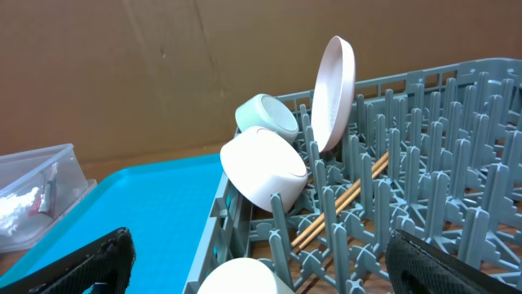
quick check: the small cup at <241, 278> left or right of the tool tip To bring the tool in line with the small cup at <241, 278>, nudge it left.
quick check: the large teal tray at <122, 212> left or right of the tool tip To bring the tool in line with the large teal tray at <122, 212>, nudge it left.
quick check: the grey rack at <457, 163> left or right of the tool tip To bring the tool in line with the grey rack at <457, 163>, nudge it right.
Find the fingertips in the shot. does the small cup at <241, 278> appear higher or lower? In the shot, the small cup at <241, 278> appears lower than the fingertips.
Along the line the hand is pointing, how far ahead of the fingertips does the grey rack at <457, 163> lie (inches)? The remaining forward travel before the fingers are even with the grey rack at <457, 163> is 7.5 in.
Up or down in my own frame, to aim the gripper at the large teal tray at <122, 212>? In the end effector's frame, the vertical direction toward the large teal tray at <122, 212> is down.
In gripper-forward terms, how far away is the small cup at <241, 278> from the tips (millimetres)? In the gripper's forward direction, the gap from the tips to the small cup at <241, 278> measures 46 mm.
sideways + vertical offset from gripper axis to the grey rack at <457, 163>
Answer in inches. To center the grey rack at <457, 163> on the tool axis, the gripper moves 8.7 in to the right and 2.7 in down.
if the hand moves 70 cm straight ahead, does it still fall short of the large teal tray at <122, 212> Nope
